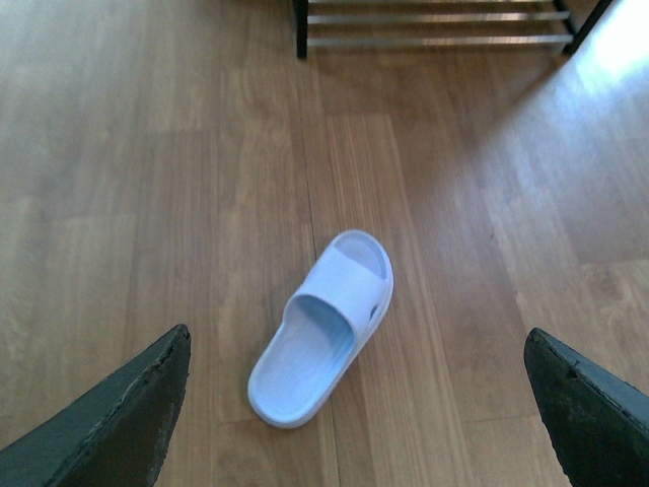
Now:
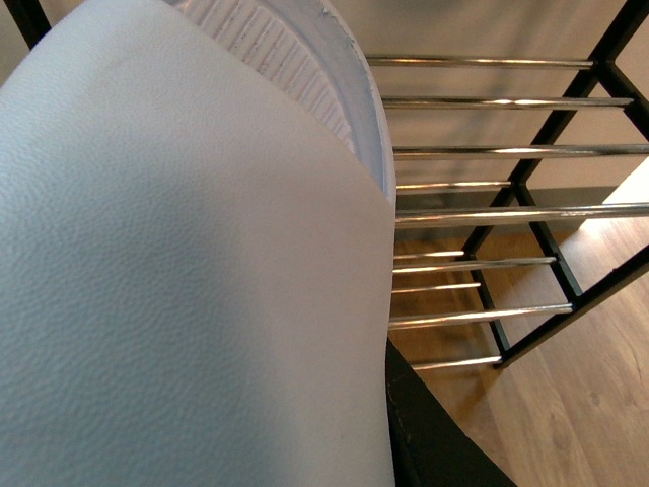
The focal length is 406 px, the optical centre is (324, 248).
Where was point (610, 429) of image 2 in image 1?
out of view
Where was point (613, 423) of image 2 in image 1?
out of view
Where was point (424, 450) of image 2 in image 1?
on the gripper
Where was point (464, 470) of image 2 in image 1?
on the gripper
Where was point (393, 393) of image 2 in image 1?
on the gripper
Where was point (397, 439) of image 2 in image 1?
on the gripper
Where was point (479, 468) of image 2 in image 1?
on the gripper
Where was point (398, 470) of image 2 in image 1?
on the gripper
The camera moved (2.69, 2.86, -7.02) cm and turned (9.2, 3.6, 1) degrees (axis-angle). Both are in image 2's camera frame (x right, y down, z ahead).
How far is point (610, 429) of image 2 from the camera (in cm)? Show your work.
Match in image 1: out of view, so can't triangulate
Depth ≈ 59.6 cm
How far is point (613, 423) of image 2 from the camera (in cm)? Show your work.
Match in image 1: out of view, so can't triangulate
Depth ≈ 60.1 cm
